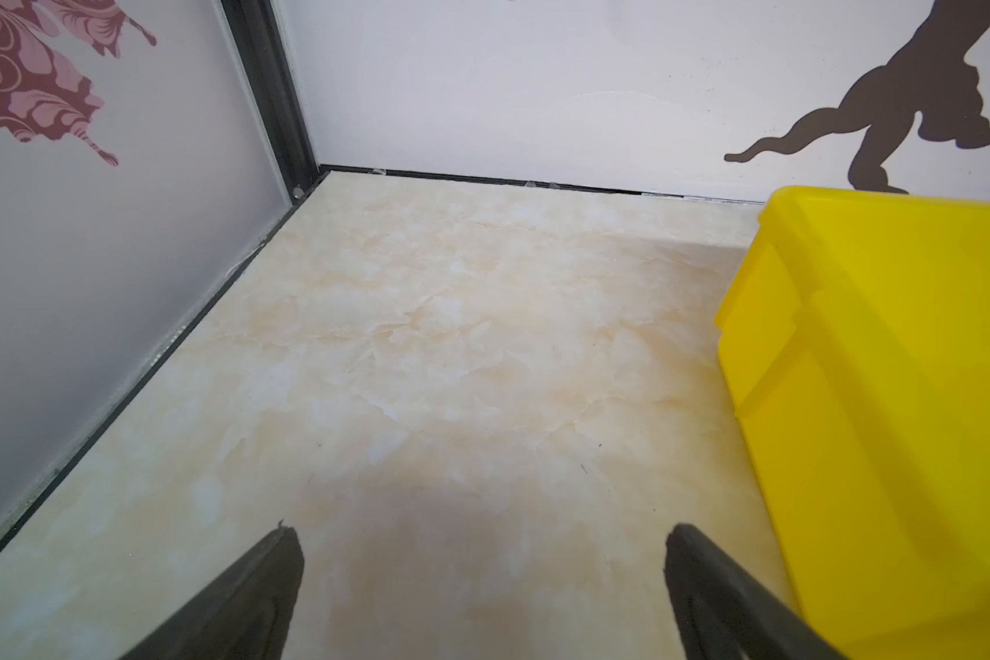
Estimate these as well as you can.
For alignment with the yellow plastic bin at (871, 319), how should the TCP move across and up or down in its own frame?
Right by 13.6cm, up by 3.2cm.
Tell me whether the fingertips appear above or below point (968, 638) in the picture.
Above.
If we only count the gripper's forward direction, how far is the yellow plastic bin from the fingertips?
5.8cm.
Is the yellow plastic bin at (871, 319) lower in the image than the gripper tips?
No.
